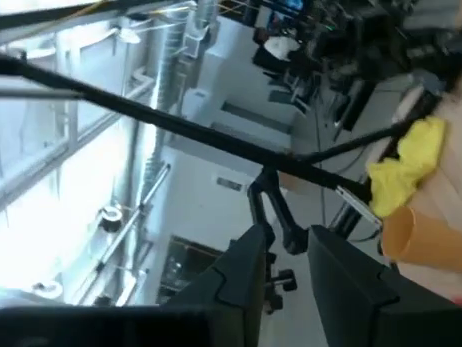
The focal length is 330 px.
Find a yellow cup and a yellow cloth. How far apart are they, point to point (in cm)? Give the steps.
Yellow cup: at (421, 241), depth ≈ 45.3 cm
Yellow cloth: at (395, 174), depth ≈ 72.9 cm
Gap in the image plane ≈ 12.7 cm
Depth gap = 72.9 − 45.3 = 27.6 cm
Straight-line distance = √(gap in the image plane² + depth gap²) = √(12.7² + 27.6²) = 30.4 cm
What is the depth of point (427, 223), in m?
0.466
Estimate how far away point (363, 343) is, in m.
0.068
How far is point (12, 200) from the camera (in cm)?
287.4
